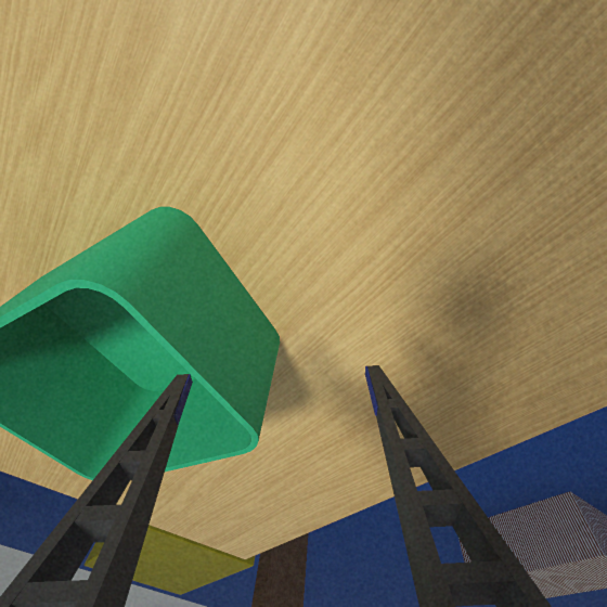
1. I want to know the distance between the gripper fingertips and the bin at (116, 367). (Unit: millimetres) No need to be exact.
230
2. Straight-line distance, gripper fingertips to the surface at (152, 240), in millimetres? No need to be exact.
102
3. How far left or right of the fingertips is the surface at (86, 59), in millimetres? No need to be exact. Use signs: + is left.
93
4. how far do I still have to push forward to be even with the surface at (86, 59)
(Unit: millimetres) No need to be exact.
116
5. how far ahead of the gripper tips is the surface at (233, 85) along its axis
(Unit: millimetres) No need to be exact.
109
